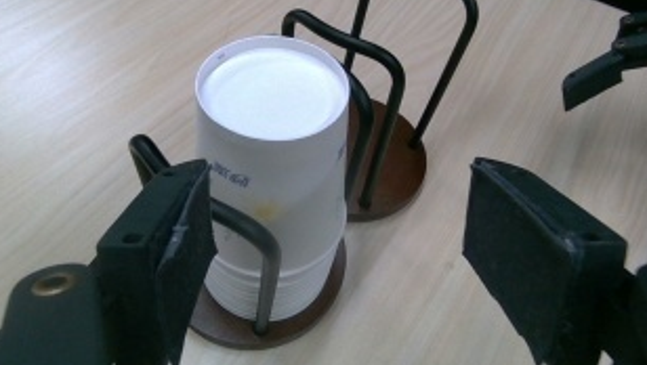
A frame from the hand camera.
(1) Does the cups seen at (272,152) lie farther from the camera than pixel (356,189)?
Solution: No
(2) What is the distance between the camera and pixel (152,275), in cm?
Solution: I'd estimate 6.8 centimetres.
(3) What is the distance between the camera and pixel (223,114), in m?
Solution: About 0.148 metres from the camera.
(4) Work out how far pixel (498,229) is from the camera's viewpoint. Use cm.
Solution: The camera is 9.0 centimetres from pixel (498,229).
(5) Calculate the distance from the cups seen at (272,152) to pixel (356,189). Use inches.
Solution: Estimated: 6.2 inches.
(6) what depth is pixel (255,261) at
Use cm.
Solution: It's roughly 19.3 centimetres from the lens.
